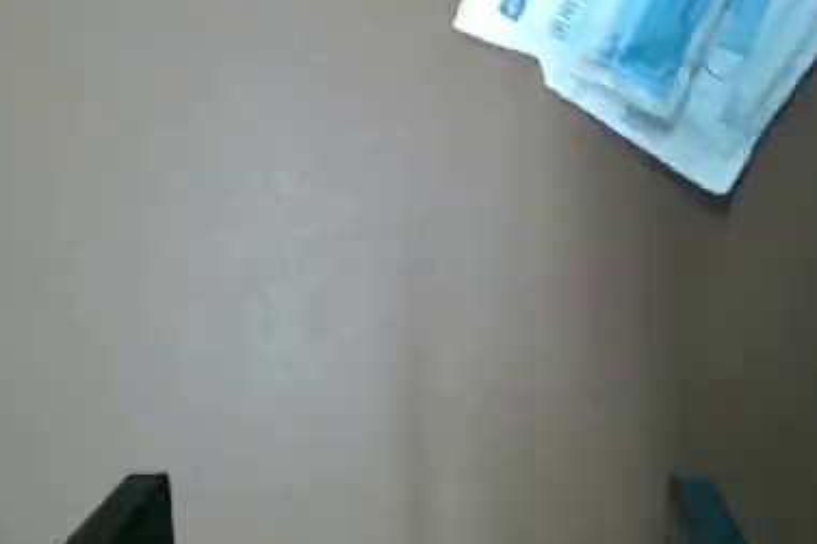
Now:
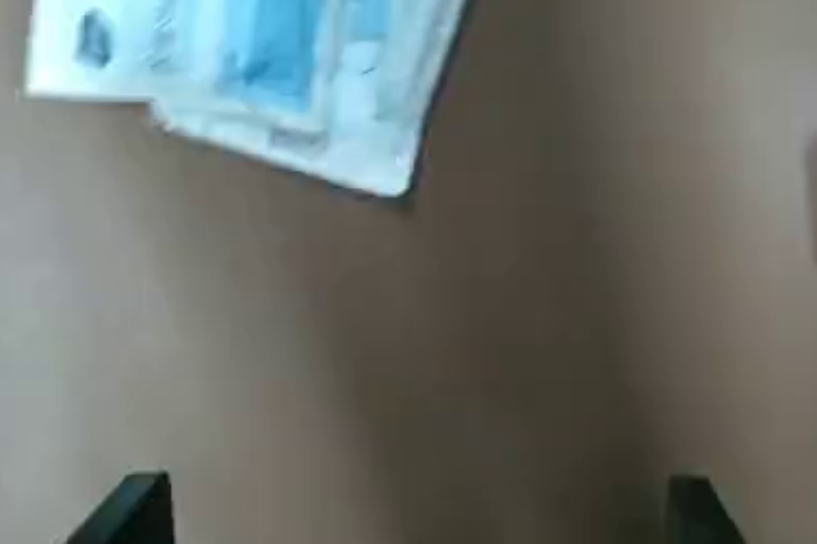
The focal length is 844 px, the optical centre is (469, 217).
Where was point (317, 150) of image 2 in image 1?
[661, 135]
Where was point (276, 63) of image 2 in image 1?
[650, 52]
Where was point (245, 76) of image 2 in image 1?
[622, 56]
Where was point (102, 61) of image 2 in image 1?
[516, 17]
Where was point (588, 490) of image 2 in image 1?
[814, 539]
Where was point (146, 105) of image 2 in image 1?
[537, 61]
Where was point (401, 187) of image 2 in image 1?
[724, 189]
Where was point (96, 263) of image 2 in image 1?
[458, 178]
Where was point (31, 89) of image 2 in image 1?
[456, 26]
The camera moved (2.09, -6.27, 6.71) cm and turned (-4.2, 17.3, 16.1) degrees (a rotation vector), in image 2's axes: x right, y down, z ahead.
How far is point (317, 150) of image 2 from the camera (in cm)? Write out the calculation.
Match in image 1: (661, 135)
Lens distortion: small
With the camera's turn undone = (661, 135) rotated by (4.2, -17.3, -16.1) degrees = (368, 60)
Parallax in y = 60 - 150 = -90 px
Pixels from centre = 60 - 217 = -157 px
Depth = (focal length · move down - pixels from centre · move ahead) / parallax = (844 · (-6.27) - (-157) · 6.71) / (-90) = (-5291.88 - (-1053.47)) / (-90) = -4238.41 / (-90) = 47.1 cm
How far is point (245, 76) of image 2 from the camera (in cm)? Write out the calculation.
Match in image 1: (622, 56)
Lens distortion: small
With the camera's turn undone = (622, 56) rotated by (4.2, -17.3, -16.1) degrees = (308, -10)
Parallax in y = -10 - 76 = -86 px
Pixels from centre = -10 - 217 = -227 px
Depth = (focal length · move down - pixels from centre · move ahead) / parallax = (844 · (-6.27) - (-227) · 6.71) / (-86) = (-5291.88 - (-1523.17)) / (-86) = -3768.71 / (-86) = 43.8 cm
